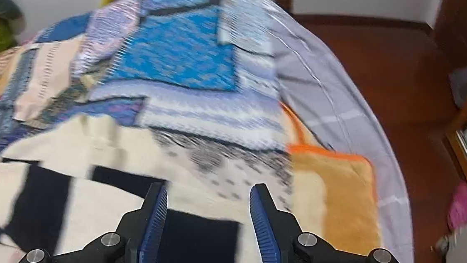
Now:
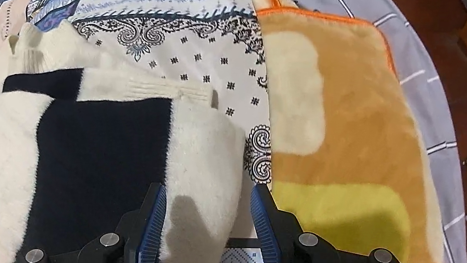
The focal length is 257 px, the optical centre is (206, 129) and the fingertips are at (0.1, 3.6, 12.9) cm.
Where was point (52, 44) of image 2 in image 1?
[135, 146]
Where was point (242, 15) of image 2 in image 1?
[280, 152]
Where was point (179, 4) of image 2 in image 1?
[233, 130]
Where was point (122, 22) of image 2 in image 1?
[190, 139]
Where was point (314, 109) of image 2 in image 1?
[317, 227]
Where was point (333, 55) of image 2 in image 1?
[335, 189]
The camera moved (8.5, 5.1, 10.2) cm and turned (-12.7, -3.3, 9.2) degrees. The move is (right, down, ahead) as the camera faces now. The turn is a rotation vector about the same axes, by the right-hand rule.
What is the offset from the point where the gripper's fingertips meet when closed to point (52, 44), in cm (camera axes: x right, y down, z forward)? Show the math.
Same point in image 1: (135, 146)
Lens distortion: too large to triangulate
Depth by eye ≈ 21.7 cm
Right of the camera ≈ -15.6 cm
Down from the camera ≈ -8.7 cm
Offset = (right, down, depth) - fingertips = (-15.6, -8.7, 21.7) - (0.1, 3.6, 12.9) = (-15.7, -12.3, 8.8) cm
Between the fingers? no
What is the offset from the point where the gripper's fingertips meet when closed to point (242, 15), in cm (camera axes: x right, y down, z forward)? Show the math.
Same point in image 1: (280, 152)
Lens distortion: too large to triangulate
Depth by eye ≈ 24.0 cm
Right of the camera ≈ 3.7 cm
Down from the camera ≈ -11.6 cm
Offset = (right, down, depth) - fingertips = (3.7, -11.6, 24.0) - (0.1, 3.6, 12.9) = (3.6, -15.2, 11.1) cm
Between the fingers? no
